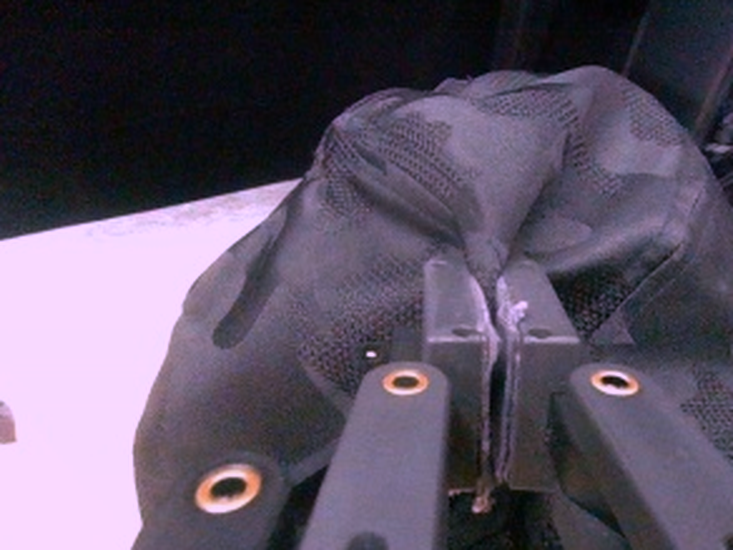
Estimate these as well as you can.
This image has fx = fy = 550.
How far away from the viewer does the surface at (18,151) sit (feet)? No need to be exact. Roughly 4 feet
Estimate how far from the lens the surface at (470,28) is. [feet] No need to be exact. Roughly 4 feet
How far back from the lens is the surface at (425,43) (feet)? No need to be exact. Roughly 4 feet
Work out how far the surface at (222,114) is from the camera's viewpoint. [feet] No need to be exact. Roughly 4 feet
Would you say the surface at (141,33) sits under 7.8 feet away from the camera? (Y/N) Y
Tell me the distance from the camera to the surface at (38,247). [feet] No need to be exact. Roughly 4 feet
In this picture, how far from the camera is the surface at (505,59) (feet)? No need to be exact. Roughly 5 feet
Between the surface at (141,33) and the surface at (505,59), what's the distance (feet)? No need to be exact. Roughly 3 feet
